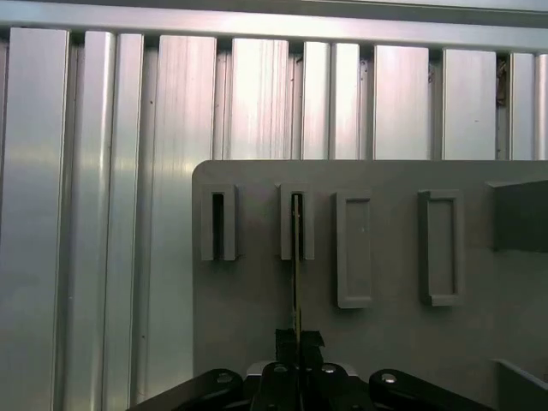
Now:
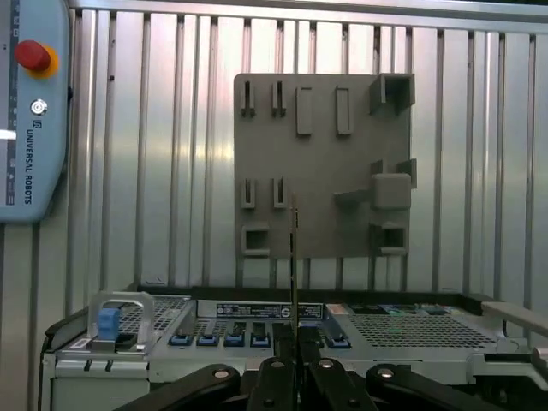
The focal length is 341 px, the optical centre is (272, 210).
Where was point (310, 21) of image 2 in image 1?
[360, 43]
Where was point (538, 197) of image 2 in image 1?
out of view
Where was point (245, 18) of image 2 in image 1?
[219, 37]
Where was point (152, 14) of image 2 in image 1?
[15, 29]
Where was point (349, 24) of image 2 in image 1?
[445, 49]
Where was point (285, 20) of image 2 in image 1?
[307, 42]
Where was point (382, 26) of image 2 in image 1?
[513, 52]
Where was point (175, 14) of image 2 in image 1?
[66, 30]
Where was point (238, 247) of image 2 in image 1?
out of view
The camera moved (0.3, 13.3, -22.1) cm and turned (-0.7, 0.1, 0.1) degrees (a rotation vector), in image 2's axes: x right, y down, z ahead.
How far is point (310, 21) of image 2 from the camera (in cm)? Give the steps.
Same point in image 1: (360, 43)
Lens distortion: small
Corrected for the turn = (360, 43) rotated by (0.7, -0.1, -0.1) degrees = (360, 38)
Parallax in x = 360 - 310 = 50 px
Pixels from centre = 360 - 272 = 88 px
Depth = (focal length × move right - pixels from centre × move ahead) / parallax = (341 × 0.3 - 88 × (-22.1)) / 50 = (102.3 - (-1944.8)) / 50 = 2047.1 / 50 = 40.9 cm
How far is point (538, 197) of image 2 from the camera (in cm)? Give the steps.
Same point in image 1: out of view, so can't triangulate
Depth ≈ 41.8 cm
